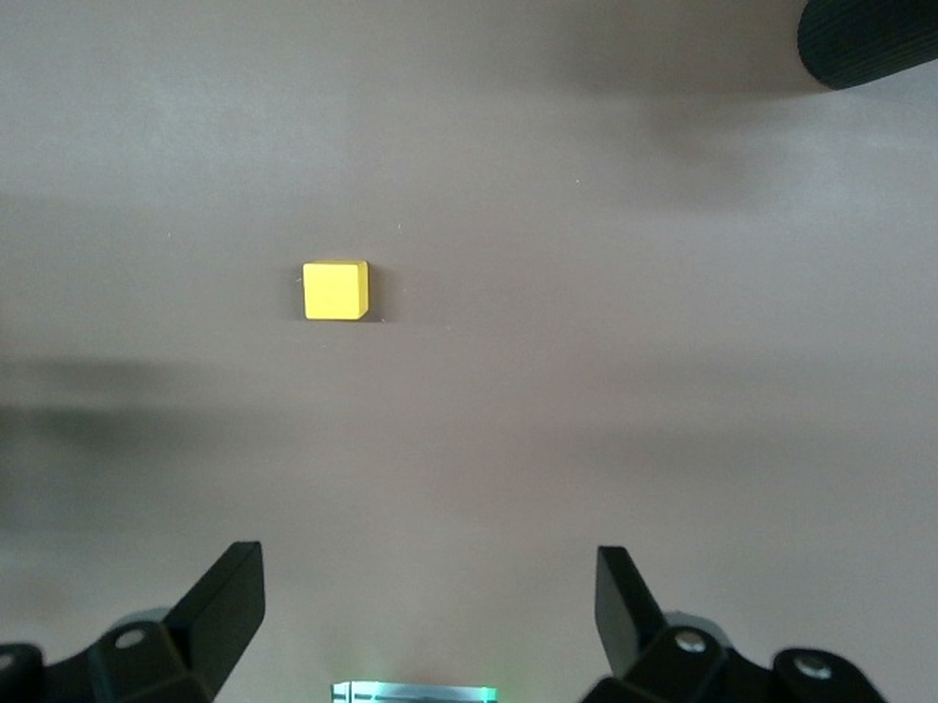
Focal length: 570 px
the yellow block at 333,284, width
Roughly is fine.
6 cm
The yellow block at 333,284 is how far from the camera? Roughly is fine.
51 cm
